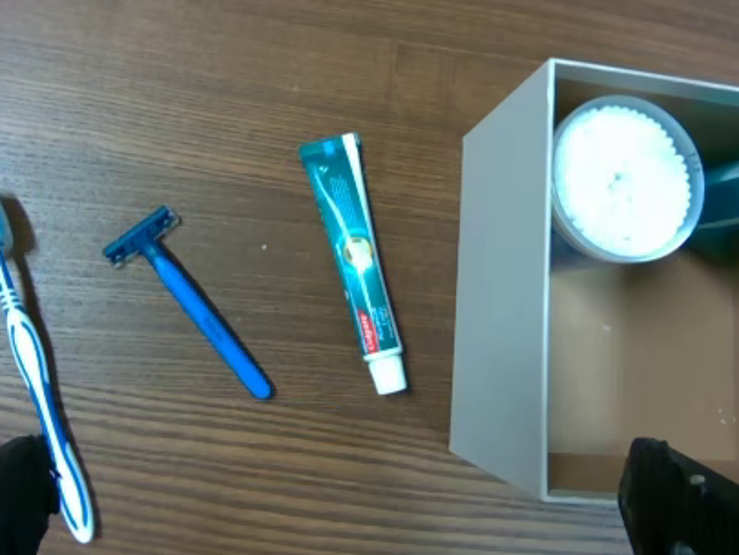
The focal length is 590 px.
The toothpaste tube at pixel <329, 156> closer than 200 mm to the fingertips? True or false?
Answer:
false
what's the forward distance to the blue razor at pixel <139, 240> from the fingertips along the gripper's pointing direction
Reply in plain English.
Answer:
Approximately 207 mm.
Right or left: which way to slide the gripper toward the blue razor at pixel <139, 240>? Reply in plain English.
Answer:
That's left.
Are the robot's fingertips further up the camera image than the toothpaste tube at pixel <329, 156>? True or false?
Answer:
False.
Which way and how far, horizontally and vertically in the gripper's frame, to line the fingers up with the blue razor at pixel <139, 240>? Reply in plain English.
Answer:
To line the gripper up with the blue razor at pixel <139, 240> in its own frame, it should move 103 mm to the left and 54 mm down.
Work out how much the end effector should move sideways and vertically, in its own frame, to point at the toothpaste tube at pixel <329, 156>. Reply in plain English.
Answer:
Shift 6 mm to the left and 23 mm down.
